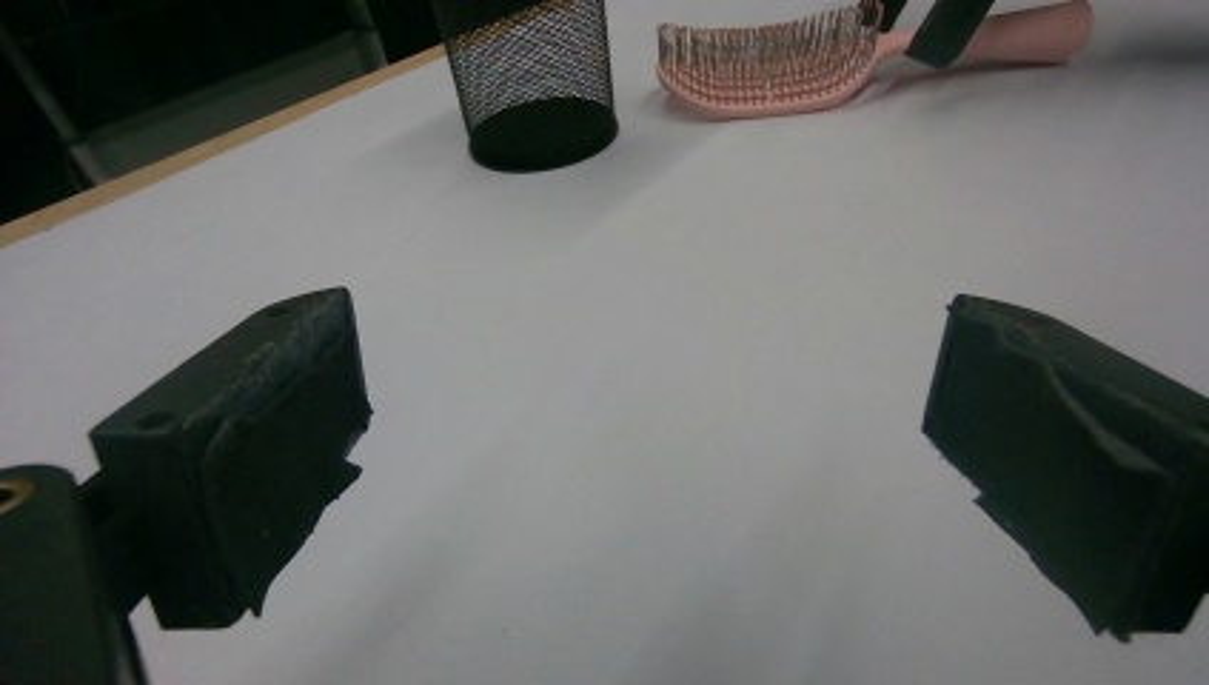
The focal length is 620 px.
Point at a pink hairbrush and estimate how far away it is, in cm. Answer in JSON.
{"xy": [774, 69], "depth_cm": 33.5}
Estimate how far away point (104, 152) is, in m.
1.36
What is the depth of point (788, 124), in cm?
32.5
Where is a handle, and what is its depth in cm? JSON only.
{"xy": [1033, 35], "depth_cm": 33.0}
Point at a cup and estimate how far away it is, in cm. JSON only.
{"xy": [526, 47], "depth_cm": 27.7}
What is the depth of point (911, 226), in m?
0.24
